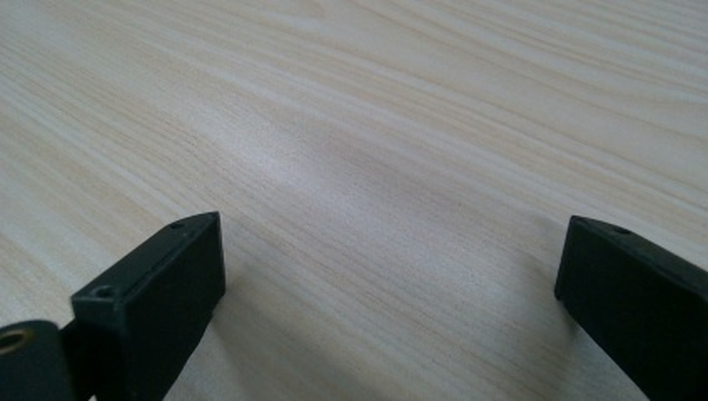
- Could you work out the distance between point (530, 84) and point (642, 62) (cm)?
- Point (530, 84) and point (642, 62) sit about 4.6 centimeters from each other.
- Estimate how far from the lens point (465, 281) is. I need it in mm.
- The depth of point (465, 281) is 100 millimeters.
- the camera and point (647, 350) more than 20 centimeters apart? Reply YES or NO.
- NO.
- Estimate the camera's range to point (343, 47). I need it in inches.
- The distance between the lens and point (343, 47) is 5.6 inches.
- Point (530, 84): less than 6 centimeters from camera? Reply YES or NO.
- NO.
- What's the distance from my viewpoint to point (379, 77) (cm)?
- The distance from the camera to point (379, 77) is 13.4 centimeters.
